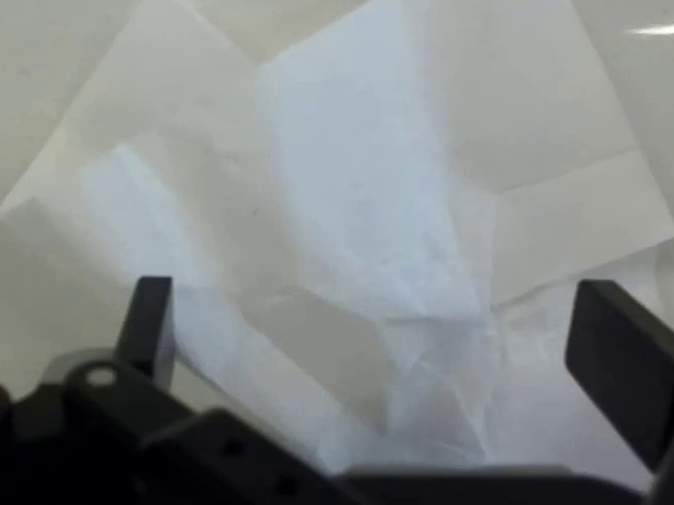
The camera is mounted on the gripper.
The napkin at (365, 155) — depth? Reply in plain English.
190 millimetres or so.
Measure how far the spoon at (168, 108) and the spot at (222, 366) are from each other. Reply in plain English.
I can't see the spoon here.
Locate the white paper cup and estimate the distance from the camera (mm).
I'd need a view that shows the white paper cup, and this one doesn't.
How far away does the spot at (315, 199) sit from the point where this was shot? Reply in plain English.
192 millimetres, roughly.
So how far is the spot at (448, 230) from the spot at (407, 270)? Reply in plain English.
Around 15 millimetres.
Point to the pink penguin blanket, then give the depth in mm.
There isn't a pink penguin blanket in this view.
